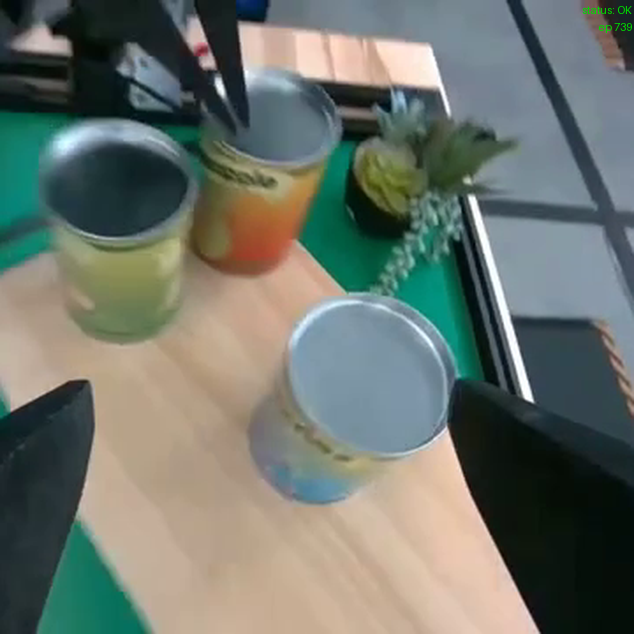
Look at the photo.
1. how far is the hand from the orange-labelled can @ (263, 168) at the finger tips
18.3 centimetres
